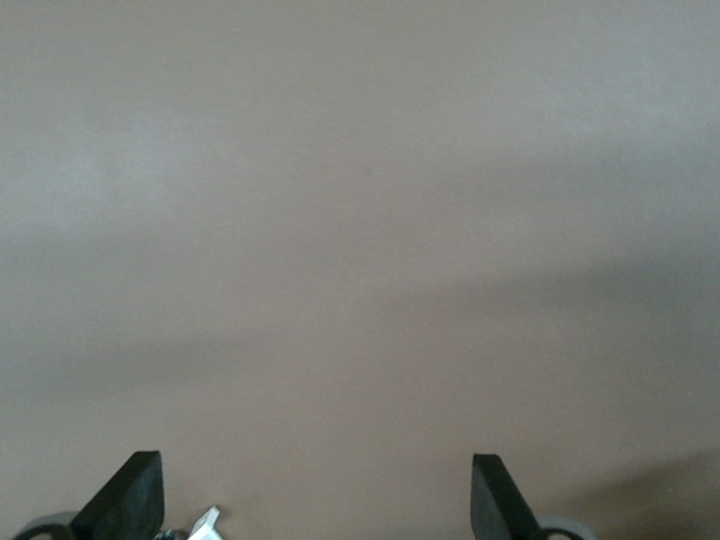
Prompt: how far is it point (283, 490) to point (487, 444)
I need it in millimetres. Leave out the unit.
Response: 175

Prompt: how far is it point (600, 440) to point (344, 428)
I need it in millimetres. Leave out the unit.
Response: 209

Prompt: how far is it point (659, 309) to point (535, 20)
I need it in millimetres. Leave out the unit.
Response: 234

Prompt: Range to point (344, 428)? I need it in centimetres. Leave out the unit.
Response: 42.4

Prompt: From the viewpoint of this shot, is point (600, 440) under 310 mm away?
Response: no

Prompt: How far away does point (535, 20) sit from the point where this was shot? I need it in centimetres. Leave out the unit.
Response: 36.9

